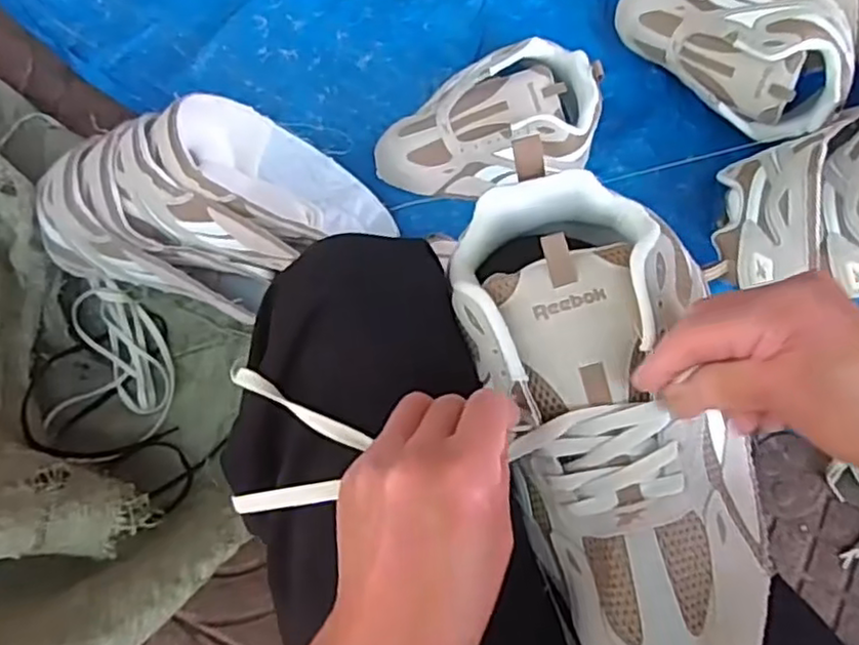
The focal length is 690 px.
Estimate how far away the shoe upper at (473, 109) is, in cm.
73.4
